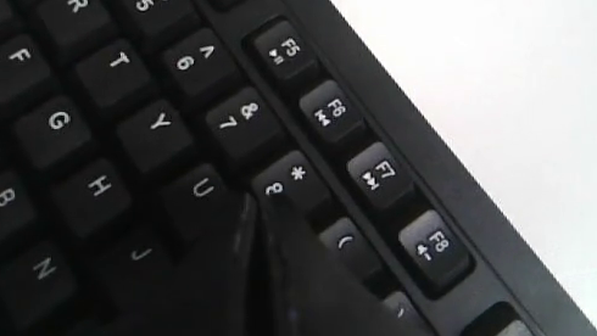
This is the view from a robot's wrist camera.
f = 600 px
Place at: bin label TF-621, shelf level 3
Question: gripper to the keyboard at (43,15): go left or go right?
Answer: Left

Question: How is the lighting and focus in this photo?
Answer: The image is a bit soft, with a bright white surface and dark shadowy areas near the bottom.

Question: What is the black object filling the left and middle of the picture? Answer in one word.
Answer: Keyboard

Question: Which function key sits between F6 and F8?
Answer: The F7 key

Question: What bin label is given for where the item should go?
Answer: TF-621

